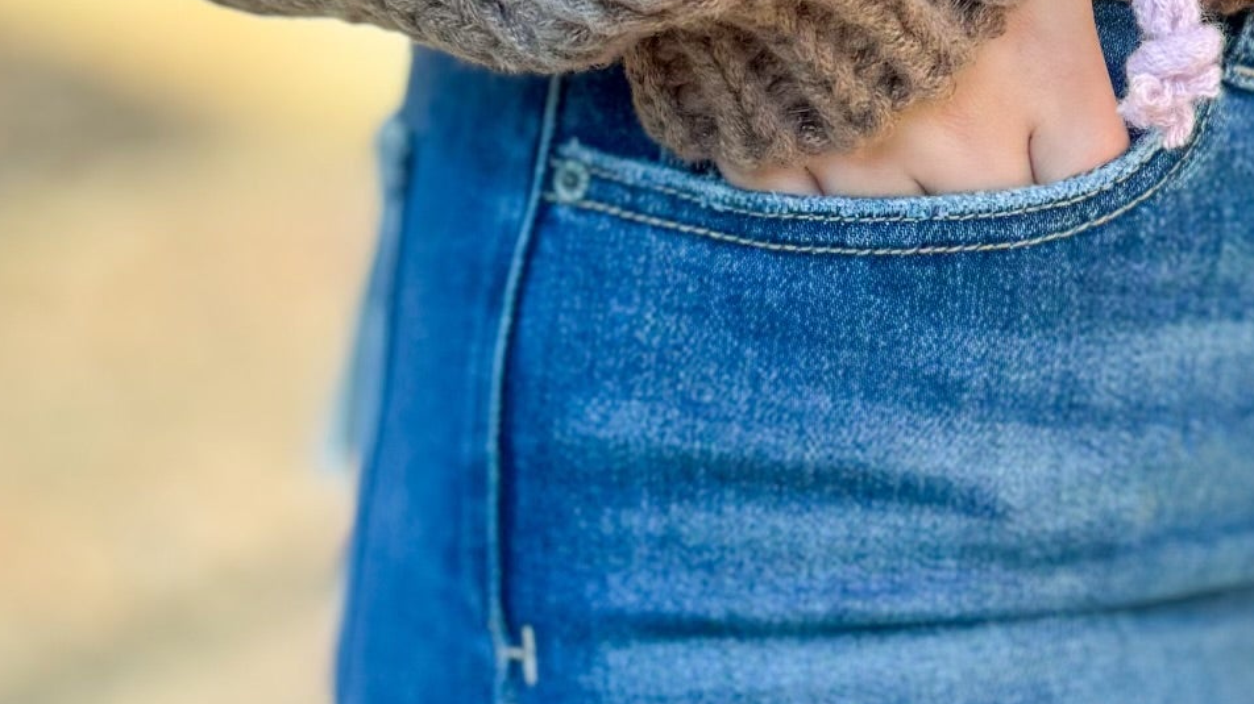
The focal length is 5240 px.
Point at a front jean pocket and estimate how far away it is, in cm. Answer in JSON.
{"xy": [868, 216], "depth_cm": 113.8}
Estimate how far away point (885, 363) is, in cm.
114.3
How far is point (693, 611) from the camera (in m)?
1.154
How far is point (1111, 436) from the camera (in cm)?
116.8
